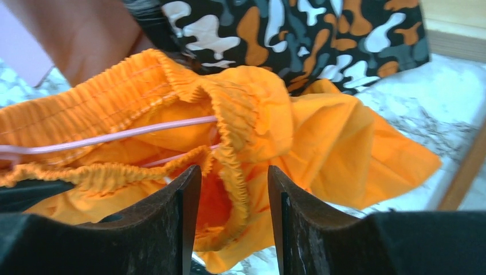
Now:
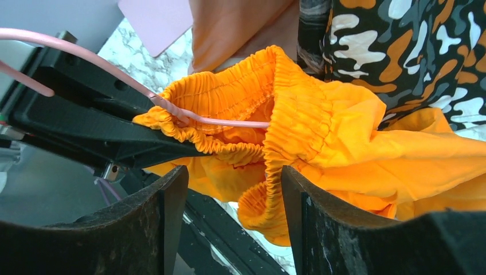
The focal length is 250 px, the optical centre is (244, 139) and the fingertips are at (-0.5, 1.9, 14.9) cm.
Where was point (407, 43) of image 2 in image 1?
[256, 21]
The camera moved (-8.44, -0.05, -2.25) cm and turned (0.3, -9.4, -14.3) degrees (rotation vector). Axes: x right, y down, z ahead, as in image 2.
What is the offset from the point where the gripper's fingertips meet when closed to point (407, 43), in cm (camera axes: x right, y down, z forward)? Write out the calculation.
Match in image 1: (256, 21)
Lens distortion: small
Without the rotation = (256, 21) rotated by (-0.3, 9.4, 14.3) degrees = (327, 31)
Shift in x = 327 - 407 = -80 px
Pixels from centre = 327 - 244 = 83 px
Depth = (focal length × move right - pixels from centre × move ahead) / shift = (250 × (-8.44) - 83 × (-2.25)) / (-80) = (-2110 - (-186.75)) / (-80) = -1923.25 / (-80) = 24.0 cm
Right of the camera ≈ 15.9 cm
Down from the camera ≈ -9.4 cm
From the fingertips = (right, down, depth) - fingertips = (15.9, -9.4, 24.0) - (-0.5, 1.9, 14.9) = (16.4, -11.3, 9.1) cm
Between the fingers? no
